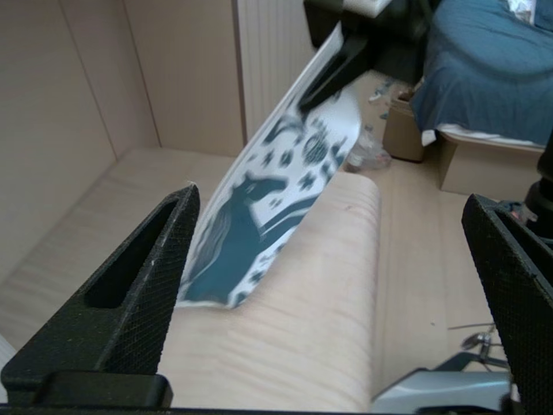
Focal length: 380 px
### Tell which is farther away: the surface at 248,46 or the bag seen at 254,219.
The surface at 248,46.

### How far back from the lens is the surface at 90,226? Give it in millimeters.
435 millimeters.

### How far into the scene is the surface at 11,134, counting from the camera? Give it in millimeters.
368 millimeters.

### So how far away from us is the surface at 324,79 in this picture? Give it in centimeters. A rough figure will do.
27 centimeters.

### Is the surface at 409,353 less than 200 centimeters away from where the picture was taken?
Yes.

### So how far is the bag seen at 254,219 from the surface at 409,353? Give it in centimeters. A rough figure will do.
95 centimeters.

